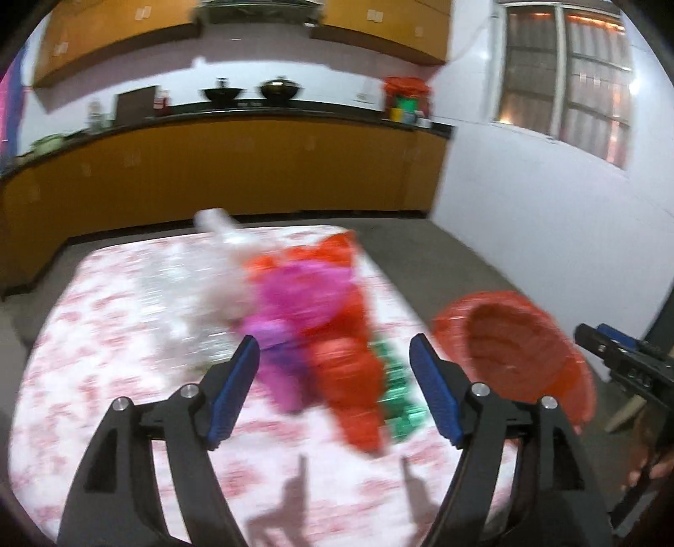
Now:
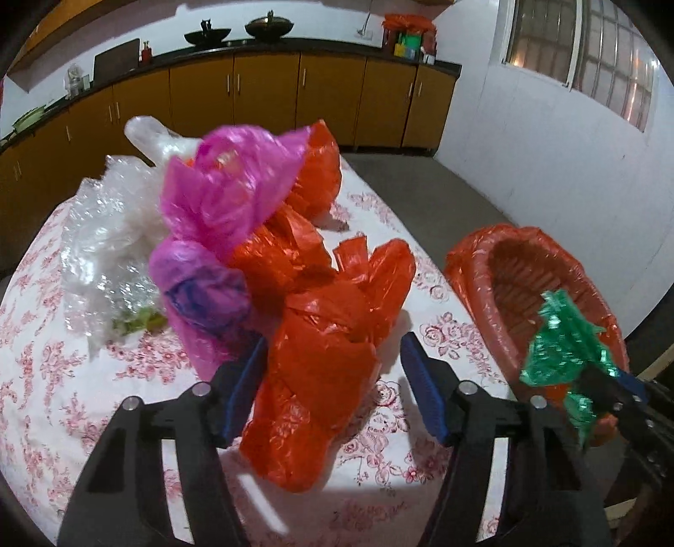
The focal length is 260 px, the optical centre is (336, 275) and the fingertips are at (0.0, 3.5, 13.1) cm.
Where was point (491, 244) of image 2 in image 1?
[467, 310]
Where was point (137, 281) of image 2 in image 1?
[212, 338]
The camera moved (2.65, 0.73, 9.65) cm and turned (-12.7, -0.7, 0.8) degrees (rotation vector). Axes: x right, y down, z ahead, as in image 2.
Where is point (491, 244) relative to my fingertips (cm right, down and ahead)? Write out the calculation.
In image 1: (467, 310)
Lens distortion: too large to triangulate
Depth by eye ≈ 25.4 cm
Right of the camera ≈ 17.6 cm
Down from the camera ≈ -3.5 cm
From the fingertips = (right, down, depth) − fingertips = (17.6, -3.5, 25.4) − (0.0, 3.5, 13.1) = (17.6, -7.0, 12.3) cm
Would the fingertips close on that exact spot? no
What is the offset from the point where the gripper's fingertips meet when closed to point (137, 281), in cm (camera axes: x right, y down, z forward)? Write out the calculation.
In image 1: (212, 338)
Lens distortion: too large to triangulate
Depth by eye ≈ 14.4 cm
Right of the camera ≈ -14.1 cm
Down from the camera ≈ 0.4 cm
From the fingertips = (right, down, depth) − fingertips = (-14.1, 0.4, 14.4) − (0.0, 3.5, 13.1) = (-14.1, -3.1, 1.3) cm
Would the fingertips close on that exact spot? no
